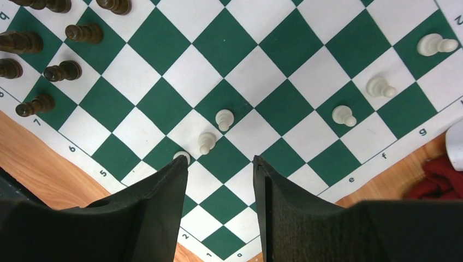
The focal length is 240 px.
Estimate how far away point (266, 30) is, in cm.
17.9
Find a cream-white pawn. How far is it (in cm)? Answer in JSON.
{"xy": [206, 139], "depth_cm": 21.0}
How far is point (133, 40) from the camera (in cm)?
18.6
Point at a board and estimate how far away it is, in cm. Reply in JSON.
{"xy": [275, 60], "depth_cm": 18.7}
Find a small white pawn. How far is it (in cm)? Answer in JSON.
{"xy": [433, 45], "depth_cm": 17.2}
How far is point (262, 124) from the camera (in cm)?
20.8
